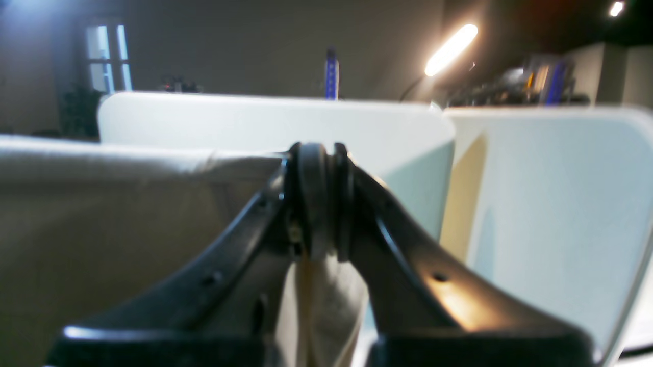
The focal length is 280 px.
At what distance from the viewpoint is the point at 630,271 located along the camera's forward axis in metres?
0.256

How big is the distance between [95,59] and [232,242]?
3.080m

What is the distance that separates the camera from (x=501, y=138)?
44.5 centimetres

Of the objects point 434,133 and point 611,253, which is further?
point 434,133

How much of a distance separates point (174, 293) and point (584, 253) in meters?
0.407

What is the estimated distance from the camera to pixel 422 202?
566 millimetres

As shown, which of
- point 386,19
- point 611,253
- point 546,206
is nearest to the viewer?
point 611,253

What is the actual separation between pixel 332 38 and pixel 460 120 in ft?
6.274

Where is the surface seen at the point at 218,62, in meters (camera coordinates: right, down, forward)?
(-0.875, -0.979, 2.246)

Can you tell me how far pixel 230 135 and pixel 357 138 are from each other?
26.2cm

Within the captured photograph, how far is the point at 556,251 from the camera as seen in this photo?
345 mm

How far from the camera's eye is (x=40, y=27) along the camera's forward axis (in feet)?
7.395

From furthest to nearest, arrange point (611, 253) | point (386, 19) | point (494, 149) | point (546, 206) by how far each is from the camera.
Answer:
point (386, 19) → point (494, 149) → point (546, 206) → point (611, 253)

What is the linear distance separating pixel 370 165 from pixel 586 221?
0.335 metres

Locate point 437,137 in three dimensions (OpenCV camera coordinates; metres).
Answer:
(0.213, -0.090, 0.541)

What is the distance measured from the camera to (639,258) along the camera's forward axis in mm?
249

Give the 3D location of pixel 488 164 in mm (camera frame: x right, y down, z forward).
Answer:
(279, -34, 482)

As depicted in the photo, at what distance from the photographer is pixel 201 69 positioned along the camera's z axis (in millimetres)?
2267

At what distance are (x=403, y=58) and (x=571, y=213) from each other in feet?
7.064

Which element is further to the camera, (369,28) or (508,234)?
(369,28)

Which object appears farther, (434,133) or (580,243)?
(434,133)

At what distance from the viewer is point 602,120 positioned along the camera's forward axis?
0.961ft

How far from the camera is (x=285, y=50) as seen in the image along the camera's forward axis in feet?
7.213
